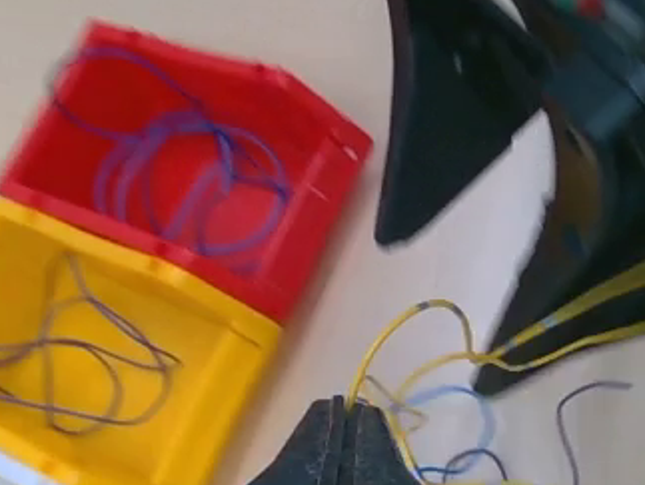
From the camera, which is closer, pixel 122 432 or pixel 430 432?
pixel 430 432

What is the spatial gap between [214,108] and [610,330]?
33.4cm

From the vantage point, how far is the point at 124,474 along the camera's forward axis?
44.4 cm

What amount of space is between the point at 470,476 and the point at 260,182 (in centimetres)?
22.4

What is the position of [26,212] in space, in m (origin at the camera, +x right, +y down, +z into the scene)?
(-0.165, -0.016, 0.454)

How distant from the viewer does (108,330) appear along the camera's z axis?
1.631 feet

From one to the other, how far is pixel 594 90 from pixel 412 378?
294mm

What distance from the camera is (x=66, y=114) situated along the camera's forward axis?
19.07 inches

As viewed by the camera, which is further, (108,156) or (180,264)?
(108,156)

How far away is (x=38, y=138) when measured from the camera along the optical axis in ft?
1.56

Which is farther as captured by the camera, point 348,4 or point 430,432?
point 348,4

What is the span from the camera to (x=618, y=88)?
0.15m

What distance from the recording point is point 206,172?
0.52 metres

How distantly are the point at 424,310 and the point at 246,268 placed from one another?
0.11 metres

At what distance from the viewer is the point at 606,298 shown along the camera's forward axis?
0.686 ft

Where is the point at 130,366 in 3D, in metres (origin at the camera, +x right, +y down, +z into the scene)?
(-0.117, 0.077, 0.483)

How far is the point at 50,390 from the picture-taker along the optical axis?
0.49 m

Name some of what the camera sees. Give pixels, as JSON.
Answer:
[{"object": "yellow wire", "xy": [424, 342]}]
